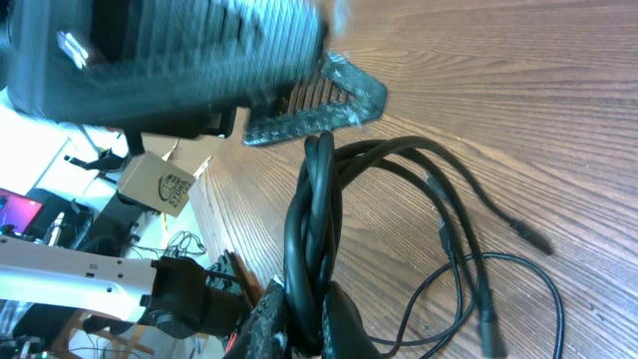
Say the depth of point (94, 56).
That's 8.4 centimeters.

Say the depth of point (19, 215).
That's 266.1 centimeters.

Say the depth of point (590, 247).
That's 26.7 centimeters.

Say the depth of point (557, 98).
That's 34.7 centimeters.

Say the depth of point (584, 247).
That's 26.9 centimeters.

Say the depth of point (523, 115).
That's 36.4 centimeters.

